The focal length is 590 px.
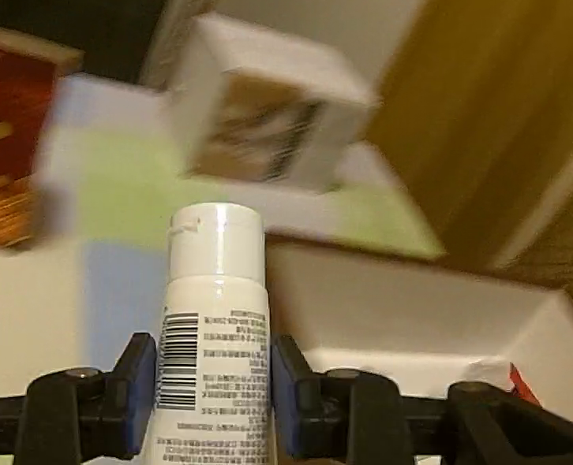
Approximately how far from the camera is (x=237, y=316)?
0.482 ft

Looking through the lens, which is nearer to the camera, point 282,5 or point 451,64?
point 451,64

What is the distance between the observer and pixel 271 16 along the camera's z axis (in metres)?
1.171

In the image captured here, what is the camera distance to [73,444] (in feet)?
0.247

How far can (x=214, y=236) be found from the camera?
15.5cm

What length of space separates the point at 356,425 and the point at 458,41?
826 mm

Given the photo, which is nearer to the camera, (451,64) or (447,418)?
(447,418)

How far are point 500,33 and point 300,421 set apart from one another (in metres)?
0.862

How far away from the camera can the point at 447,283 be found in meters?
0.489

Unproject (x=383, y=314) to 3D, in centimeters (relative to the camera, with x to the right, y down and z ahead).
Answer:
(8.2, 6.9, 49.2)

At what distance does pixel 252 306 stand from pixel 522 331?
513 millimetres

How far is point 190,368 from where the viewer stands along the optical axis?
0.456 feet

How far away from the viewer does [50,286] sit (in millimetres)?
422

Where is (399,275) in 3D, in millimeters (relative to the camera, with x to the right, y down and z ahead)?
(90, 34, 463)

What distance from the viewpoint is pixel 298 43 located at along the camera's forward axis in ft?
2.223

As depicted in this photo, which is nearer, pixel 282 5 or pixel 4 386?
pixel 4 386

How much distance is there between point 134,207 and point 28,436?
0.478 meters

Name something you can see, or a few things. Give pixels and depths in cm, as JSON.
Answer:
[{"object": "open box", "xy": [427, 325], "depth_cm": 52.4}, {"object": "white carton", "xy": [269, 113], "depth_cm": 59.4}, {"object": "tube", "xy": [215, 333], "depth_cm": 14.3}]
